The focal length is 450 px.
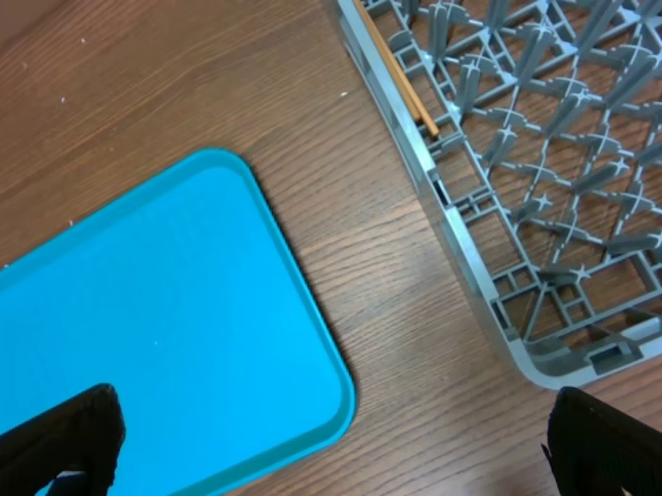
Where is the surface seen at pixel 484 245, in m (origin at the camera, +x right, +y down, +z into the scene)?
(0.133, -0.002, 0.387)

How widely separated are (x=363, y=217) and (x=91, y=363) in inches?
12.69

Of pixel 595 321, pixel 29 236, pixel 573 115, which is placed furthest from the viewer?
pixel 29 236

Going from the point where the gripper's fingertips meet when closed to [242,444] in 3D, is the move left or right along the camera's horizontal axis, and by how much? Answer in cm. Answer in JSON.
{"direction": "left", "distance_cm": 8.6}

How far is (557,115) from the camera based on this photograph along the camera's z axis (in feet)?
1.11

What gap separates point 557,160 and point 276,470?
379mm

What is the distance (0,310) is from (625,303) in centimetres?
62.3

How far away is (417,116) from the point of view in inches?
14.88

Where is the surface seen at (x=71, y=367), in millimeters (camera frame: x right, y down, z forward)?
(-276, 127, 474)

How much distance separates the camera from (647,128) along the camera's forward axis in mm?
364

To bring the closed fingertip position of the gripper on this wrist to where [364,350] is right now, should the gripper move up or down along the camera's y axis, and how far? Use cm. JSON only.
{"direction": "down", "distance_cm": 6.0}

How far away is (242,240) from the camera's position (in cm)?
44.0

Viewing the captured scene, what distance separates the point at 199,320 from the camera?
17.51 inches

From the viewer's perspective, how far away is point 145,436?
17.78 inches

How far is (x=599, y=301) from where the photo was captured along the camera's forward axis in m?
0.36

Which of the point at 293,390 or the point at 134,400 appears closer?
the point at 293,390

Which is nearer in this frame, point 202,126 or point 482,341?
point 482,341

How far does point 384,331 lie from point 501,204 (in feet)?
0.49

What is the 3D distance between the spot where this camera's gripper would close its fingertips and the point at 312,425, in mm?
347

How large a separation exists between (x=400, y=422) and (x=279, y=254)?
0.19 metres

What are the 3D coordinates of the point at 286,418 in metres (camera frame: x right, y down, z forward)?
(-0.042, 0.160, 0.421)

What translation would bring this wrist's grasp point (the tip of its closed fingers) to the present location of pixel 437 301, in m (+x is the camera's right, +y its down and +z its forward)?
(0.095, 0.013, 0.304)

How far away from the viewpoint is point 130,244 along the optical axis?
1.529 feet

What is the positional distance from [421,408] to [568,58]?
32.5 cm

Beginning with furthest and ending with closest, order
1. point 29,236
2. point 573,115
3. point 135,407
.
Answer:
point 29,236
point 135,407
point 573,115

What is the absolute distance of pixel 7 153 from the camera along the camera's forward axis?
510 millimetres

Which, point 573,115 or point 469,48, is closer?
point 573,115
